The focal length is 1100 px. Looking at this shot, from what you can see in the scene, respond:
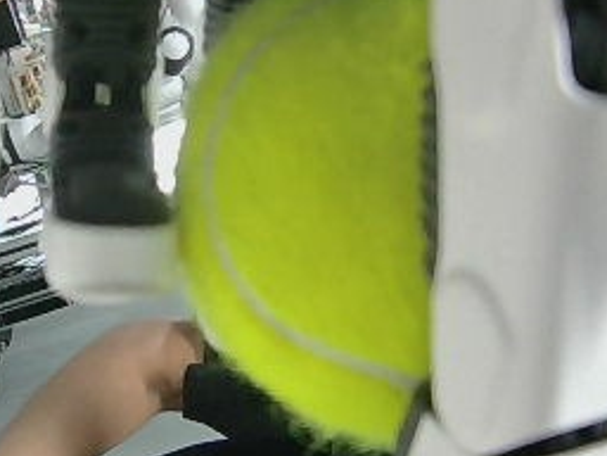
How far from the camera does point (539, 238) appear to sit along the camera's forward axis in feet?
0.271

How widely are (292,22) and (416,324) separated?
0.101 feet

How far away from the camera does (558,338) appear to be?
8.6 centimetres

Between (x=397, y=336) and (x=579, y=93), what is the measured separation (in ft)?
0.120

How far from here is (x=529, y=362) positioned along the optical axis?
0.285 feet

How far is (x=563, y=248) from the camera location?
8.3 cm

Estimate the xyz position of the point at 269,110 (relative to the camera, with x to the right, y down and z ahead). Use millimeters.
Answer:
(-3, -11, 103)

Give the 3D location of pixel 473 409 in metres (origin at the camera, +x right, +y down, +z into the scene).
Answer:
(0.013, 0.015, 0.092)

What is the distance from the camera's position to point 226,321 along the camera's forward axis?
0.384ft

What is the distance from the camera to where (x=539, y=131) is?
0.260 feet

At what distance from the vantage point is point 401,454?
0.108 m

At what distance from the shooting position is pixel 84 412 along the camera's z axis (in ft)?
2.976

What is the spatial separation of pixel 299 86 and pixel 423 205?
0.051ft

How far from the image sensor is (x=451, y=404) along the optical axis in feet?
0.308

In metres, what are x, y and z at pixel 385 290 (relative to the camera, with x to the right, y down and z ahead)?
(0.007, 0.006, 0.106)
